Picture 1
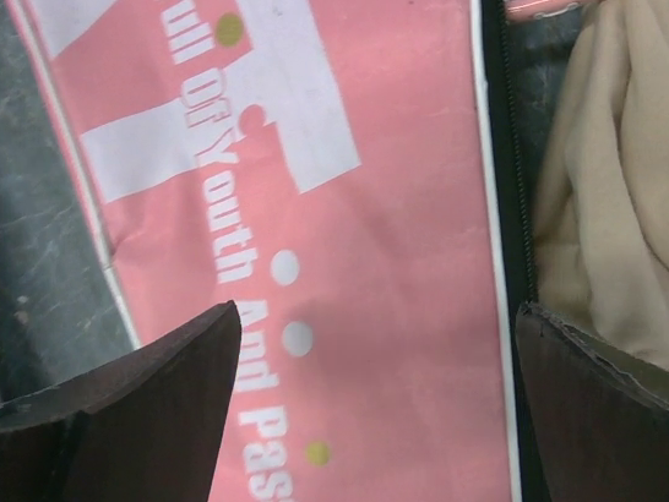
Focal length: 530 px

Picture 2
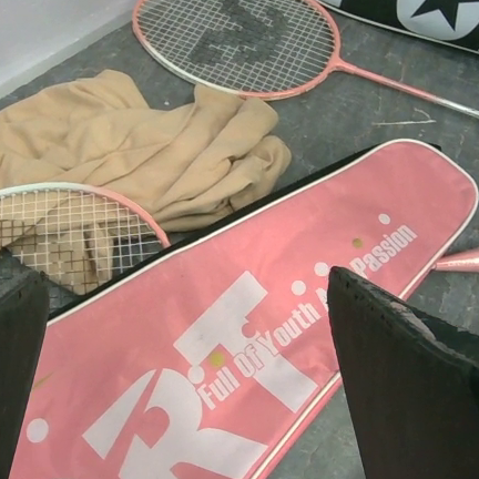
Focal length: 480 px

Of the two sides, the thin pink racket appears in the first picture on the right.
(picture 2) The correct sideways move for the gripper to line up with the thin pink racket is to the left.
